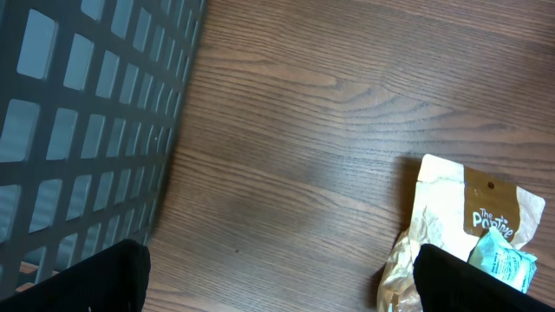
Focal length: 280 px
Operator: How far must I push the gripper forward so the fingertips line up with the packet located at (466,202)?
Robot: 14.4 centimeters ahead.
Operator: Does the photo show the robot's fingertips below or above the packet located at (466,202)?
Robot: In the photo, the robot's fingertips are below the packet located at (466,202).
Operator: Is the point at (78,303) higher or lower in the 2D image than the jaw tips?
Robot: In the 2D image, the point at (78,303) appears lower than the jaw tips.
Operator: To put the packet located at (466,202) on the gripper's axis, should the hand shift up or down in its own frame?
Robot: It's down in the gripper's frame.
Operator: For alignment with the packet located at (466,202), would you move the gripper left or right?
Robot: I'm going with right.
